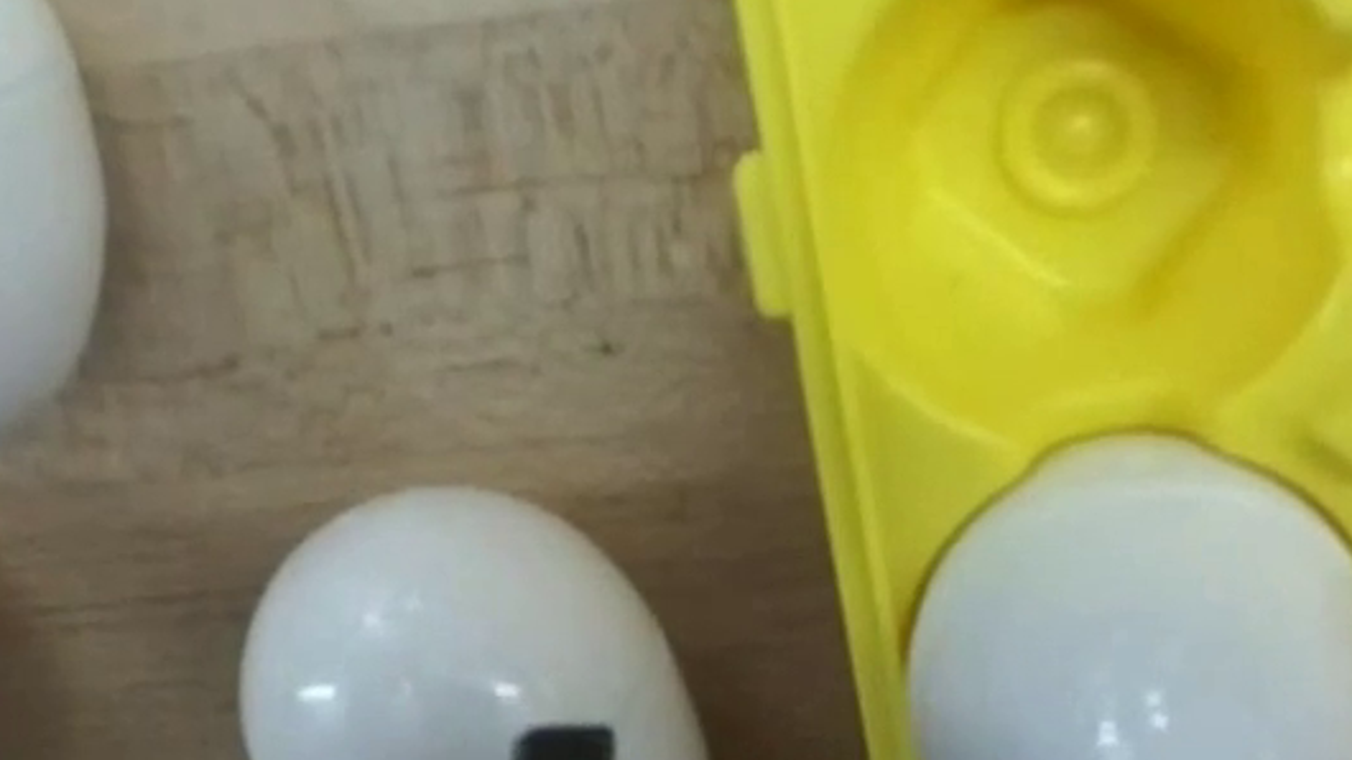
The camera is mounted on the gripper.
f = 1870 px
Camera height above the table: 7.8 inches
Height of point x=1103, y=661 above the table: 2.0 inches
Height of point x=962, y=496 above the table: 1.2 inches
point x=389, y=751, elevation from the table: 1.6 inches
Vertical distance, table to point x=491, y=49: 0.0 inches
